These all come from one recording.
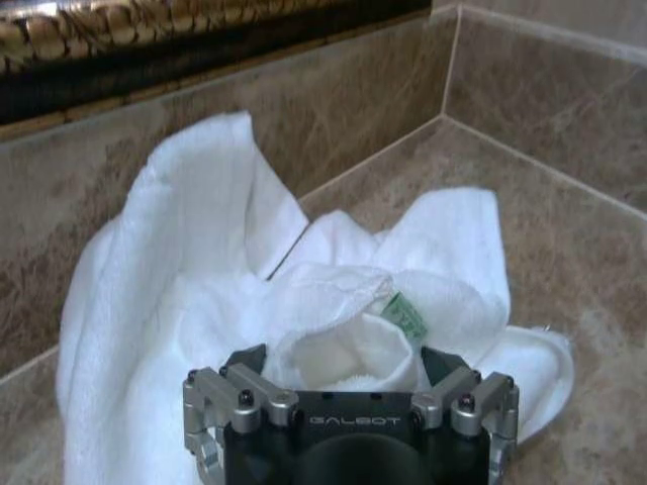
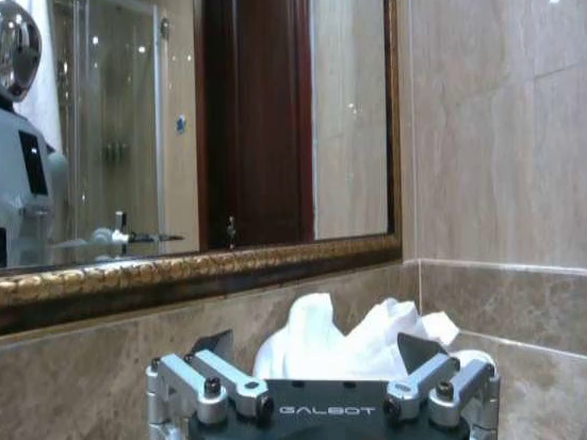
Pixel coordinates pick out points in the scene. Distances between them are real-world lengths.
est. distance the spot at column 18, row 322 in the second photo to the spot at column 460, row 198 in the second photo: 81 cm
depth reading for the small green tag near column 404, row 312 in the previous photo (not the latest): 19 cm
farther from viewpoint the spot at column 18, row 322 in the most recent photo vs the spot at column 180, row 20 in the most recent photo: the spot at column 180, row 20 in the most recent photo
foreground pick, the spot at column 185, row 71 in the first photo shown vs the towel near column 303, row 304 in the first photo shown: the towel near column 303, row 304 in the first photo shown
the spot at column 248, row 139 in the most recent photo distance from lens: 153 cm
